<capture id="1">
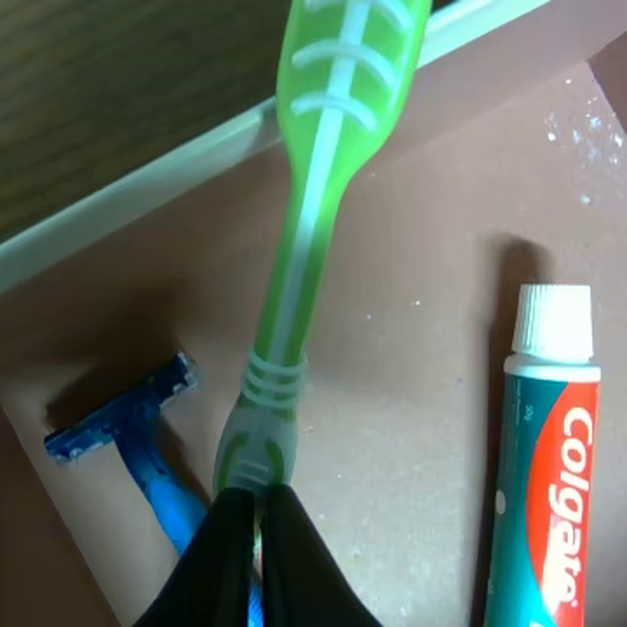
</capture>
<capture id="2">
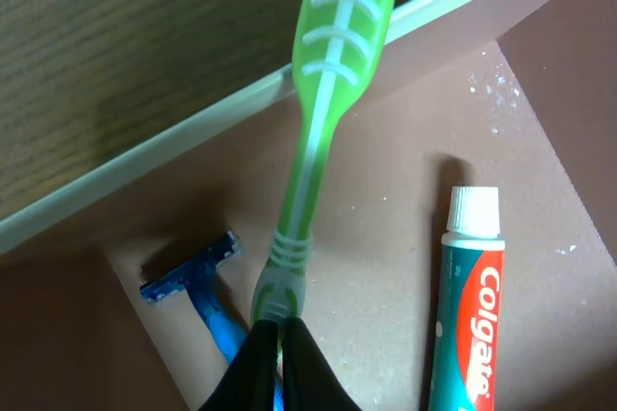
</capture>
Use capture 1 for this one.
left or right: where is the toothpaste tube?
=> Right.
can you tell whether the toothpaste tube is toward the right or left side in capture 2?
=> Right.
